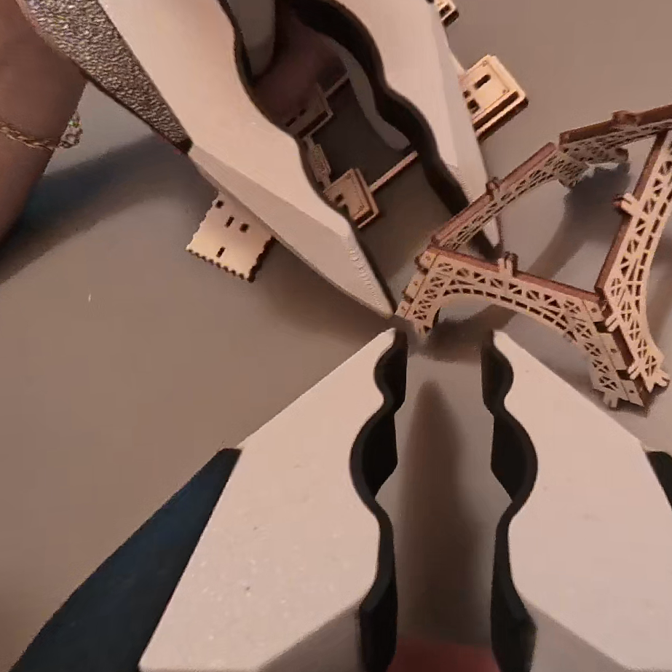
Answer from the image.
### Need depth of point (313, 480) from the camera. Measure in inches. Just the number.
3.5

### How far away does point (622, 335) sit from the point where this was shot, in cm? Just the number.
11.9

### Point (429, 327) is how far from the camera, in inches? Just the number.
6.5

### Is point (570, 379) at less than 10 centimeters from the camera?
No

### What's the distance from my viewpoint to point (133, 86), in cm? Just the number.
16.1

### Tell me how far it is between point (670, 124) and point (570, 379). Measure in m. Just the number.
0.061

